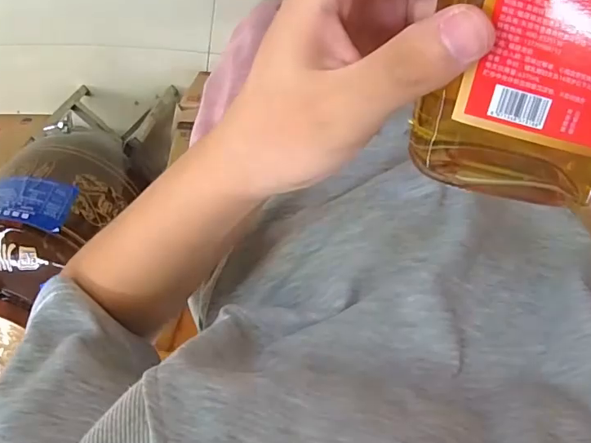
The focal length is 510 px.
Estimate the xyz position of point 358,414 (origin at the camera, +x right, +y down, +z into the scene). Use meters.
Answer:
(0.025, 0.080, 0.198)

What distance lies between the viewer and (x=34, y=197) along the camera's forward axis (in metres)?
0.806

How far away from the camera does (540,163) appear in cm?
18.4

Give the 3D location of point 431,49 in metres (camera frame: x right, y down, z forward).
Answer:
(0.040, -0.053, 0.144)

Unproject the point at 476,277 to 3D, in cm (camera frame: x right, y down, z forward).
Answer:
(10.9, 3.4, 29.1)

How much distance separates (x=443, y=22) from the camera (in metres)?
0.139

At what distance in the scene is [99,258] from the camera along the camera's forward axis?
29.2cm

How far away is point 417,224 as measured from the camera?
0.304 metres

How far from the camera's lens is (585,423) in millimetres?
208

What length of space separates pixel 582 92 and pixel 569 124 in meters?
0.013

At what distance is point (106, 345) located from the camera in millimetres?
279

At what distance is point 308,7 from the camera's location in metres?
0.171

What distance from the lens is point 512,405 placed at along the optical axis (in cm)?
22.9

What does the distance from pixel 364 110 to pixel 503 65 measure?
1.94 inches
